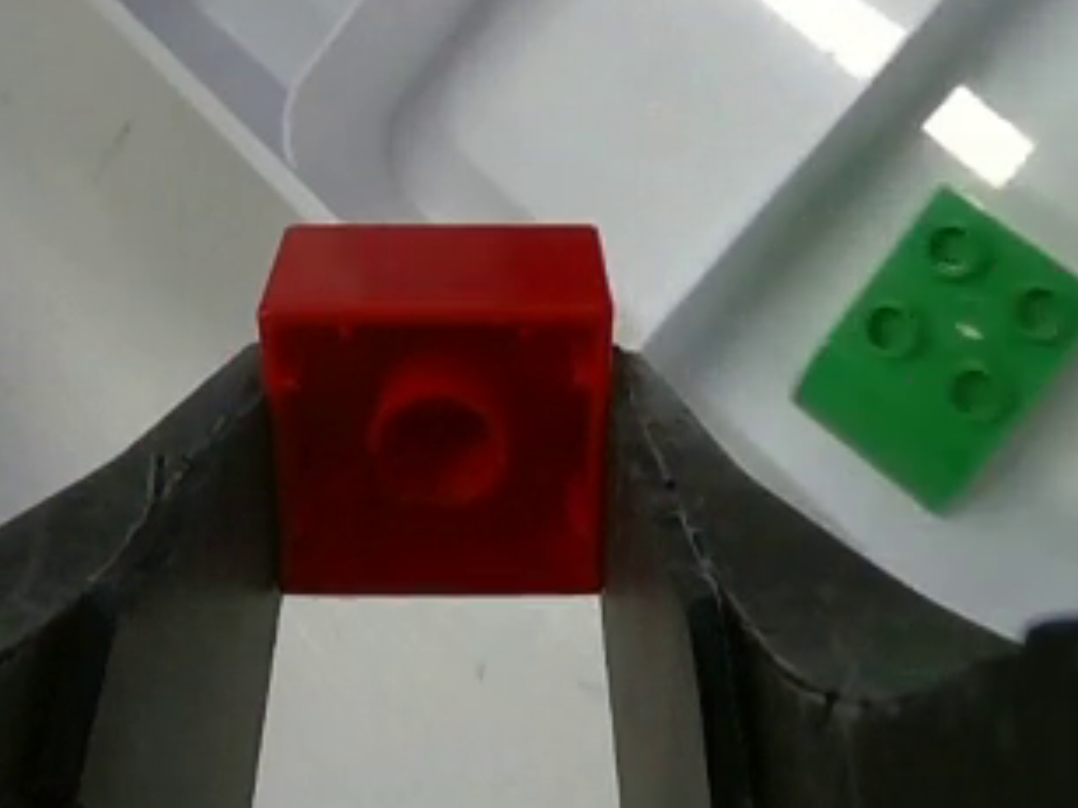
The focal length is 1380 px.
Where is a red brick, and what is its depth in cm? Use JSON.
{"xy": [435, 397], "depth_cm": 12.7}
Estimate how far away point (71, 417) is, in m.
0.328
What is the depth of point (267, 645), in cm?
12.8
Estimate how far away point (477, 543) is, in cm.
13.6
